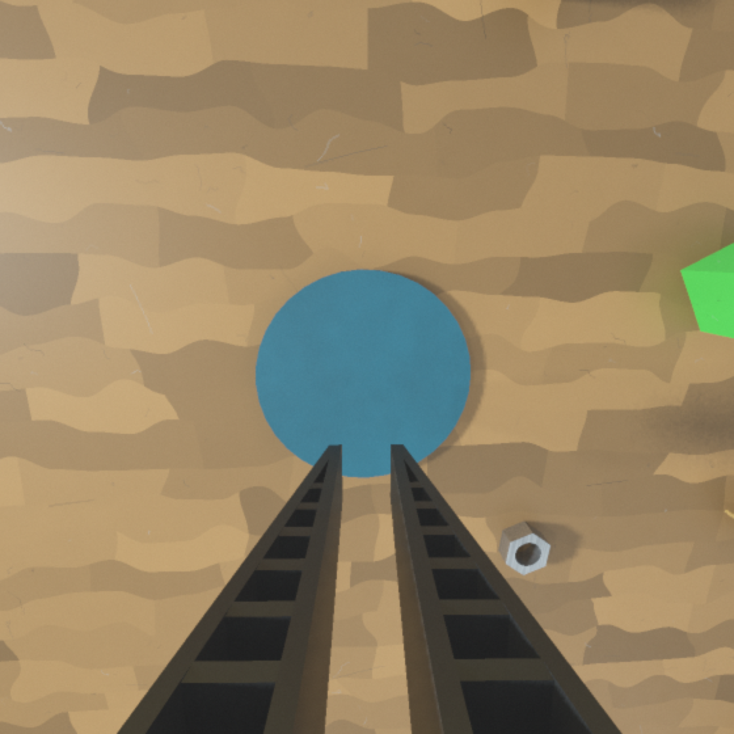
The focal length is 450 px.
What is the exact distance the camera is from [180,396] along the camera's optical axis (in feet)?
0.627

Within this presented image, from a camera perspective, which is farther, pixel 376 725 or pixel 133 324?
pixel 376 725

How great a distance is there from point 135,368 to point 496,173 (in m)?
0.165

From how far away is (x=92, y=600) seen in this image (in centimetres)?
21.2

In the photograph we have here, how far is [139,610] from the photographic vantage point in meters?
0.215

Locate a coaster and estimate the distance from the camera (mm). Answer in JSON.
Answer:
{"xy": [363, 370], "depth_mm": 189}

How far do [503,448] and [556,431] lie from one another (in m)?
0.025

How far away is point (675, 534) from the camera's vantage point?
0.732 ft

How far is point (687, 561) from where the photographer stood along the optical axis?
0.227 m

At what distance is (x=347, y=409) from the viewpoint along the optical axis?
0.633ft

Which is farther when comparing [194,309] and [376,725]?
[376,725]

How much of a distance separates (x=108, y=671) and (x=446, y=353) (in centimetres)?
22.5

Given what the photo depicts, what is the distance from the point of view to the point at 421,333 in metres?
0.187

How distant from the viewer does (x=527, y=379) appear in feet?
0.652

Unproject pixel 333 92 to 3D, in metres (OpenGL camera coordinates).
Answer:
(-0.012, 0.101, -0.167)

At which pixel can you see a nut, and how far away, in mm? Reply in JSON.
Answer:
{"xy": [527, 556], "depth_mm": 216}

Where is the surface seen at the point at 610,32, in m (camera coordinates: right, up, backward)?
(0.090, 0.124, -0.168)

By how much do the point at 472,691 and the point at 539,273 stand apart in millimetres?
171

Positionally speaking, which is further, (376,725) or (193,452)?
(376,725)
